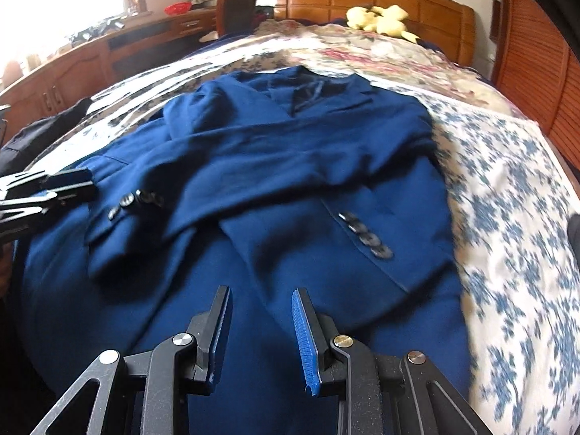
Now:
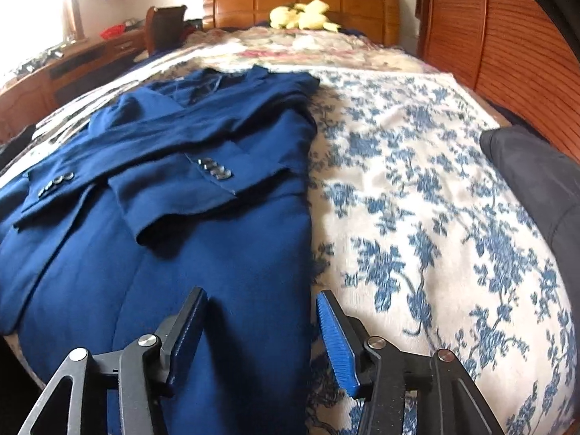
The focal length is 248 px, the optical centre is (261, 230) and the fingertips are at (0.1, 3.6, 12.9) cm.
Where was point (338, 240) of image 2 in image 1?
[480, 350]
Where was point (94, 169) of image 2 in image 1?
[194, 199]
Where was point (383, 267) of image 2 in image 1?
[504, 378]
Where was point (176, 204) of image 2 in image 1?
[340, 297]
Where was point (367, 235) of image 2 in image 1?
[496, 341]
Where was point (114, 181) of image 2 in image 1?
[233, 230]
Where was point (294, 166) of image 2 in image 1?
[446, 249]
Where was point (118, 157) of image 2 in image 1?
[227, 186]
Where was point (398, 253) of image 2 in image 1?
[513, 361]
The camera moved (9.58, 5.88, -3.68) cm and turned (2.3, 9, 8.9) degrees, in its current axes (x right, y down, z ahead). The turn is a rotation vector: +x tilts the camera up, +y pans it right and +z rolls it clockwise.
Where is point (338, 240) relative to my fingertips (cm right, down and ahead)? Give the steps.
Match in image 1: (480, 350)
Lens distortion: too large to triangulate
Estimated depth ≈ 16.5 cm
Right of the camera ≈ 5.3 cm
Down from the camera ≈ 0.7 cm
From the fingertips = (right, down, depth) - fingertips = (5.3, 0.7, 16.5) - (0.1, 3.6, 12.9) = (5.2, -2.9, 3.6) cm
If I closed now, would that point be between the fingertips? no
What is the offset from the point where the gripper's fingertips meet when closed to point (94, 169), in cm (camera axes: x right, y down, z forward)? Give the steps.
Match in image 1: (194, 199)
Lens distortion: too large to triangulate
Estimated depth ≈ 22.1 cm
Right of the camera ≈ -18.4 cm
Down from the camera ≈ -6.6 cm
From the fingertips = (right, down, depth) - fingertips = (-18.4, -6.6, 22.1) - (0.1, 3.6, 12.9) = (-18.5, -10.2, 9.2) cm
If I closed now, would that point be between the fingertips? no
